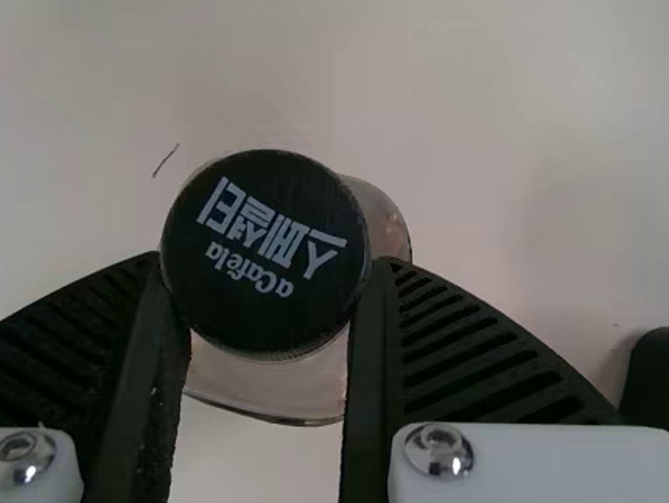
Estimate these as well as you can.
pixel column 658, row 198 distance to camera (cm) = 32
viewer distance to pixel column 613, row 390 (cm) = 30
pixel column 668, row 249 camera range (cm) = 32
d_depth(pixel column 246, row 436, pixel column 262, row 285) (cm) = 18
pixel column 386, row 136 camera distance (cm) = 32
